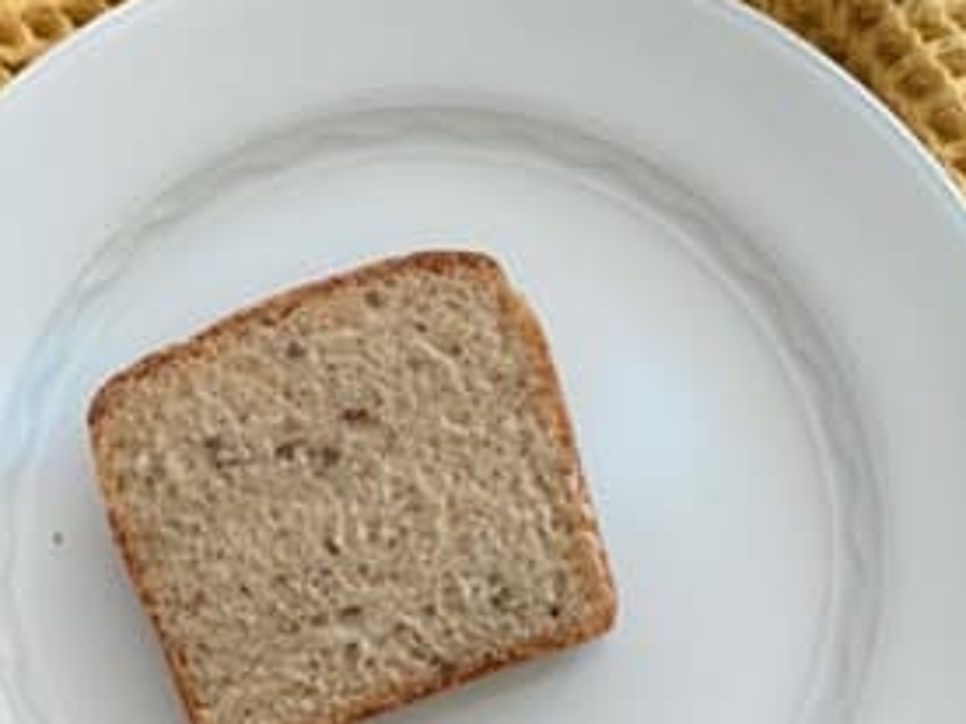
Q: What's the distance to the slice of bread seen at (x=348, y=498) from the camera position?
A: 65 centimetres
Q: What's the distance from my viewpoint to the surface at (x=197, y=690)?
A: 65 centimetres
Q: Compute the depth of the surface at (x=106, y=613) in camera coordinates.
A: 66 centimetres
Q: Distance of the surface at (x=106, y=400) from the lens?
A: 66 centimetres
Q: Between the surface at (x=106, y=400) and the slice of bread seen at (x=348, y=498), how far is it?
A: 4 centimetres
